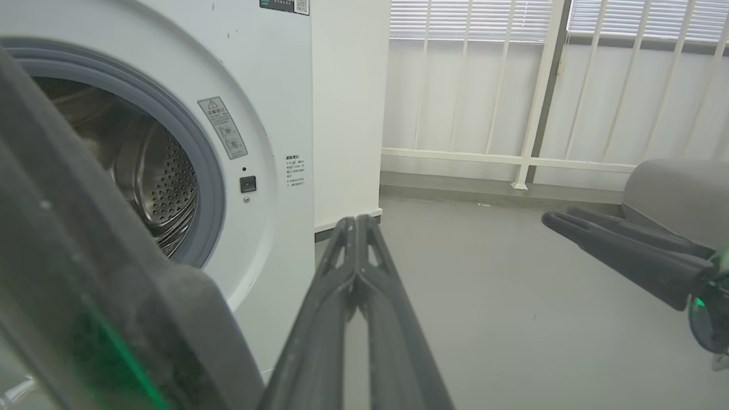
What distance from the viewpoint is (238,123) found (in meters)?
0.424

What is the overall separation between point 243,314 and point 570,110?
1.850m

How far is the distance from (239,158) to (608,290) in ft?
4.092

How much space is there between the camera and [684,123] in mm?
1535

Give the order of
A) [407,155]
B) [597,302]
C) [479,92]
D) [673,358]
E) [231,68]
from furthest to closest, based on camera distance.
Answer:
1. [407,155]
2. [479,92]
3. [597,302]
4. [673,358]
5. [231,68]

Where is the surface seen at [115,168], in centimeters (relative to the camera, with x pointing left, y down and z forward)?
(52.3, -7.7, 65.8)

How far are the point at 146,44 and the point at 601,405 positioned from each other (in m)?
1.032

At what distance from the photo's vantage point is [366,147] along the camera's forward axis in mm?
1331

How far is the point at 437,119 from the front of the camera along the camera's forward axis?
1.917m

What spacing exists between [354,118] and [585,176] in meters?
1.413

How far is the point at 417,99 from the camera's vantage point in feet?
6.246

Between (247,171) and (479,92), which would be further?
(479,92)

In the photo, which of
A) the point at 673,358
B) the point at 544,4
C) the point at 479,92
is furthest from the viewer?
the point at 479,92

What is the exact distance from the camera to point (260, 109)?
1.365ft

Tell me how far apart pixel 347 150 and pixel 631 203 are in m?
1.303

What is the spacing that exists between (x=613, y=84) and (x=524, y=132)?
455mm

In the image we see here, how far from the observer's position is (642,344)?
0.852 meters

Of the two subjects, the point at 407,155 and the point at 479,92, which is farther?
the point at 407,155

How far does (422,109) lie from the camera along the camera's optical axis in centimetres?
192.0

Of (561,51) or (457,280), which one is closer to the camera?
(457,280)

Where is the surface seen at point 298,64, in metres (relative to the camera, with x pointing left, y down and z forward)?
(0.088, -0.187, 0.425)

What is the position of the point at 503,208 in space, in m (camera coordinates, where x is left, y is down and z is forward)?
(-0.751, 0.021, 1.738)

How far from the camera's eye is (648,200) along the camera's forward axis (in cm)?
132.2
